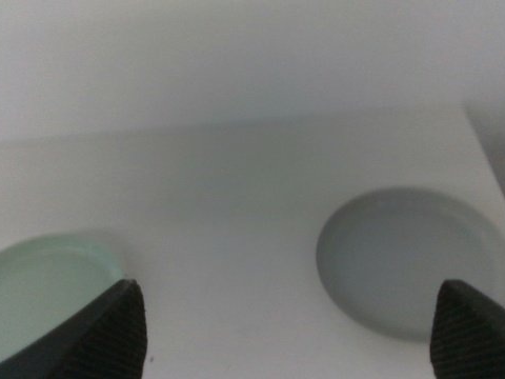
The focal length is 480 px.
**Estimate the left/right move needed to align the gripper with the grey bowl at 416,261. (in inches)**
5.7 inches right

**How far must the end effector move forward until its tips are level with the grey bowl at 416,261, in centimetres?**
around 32.3 centimetres

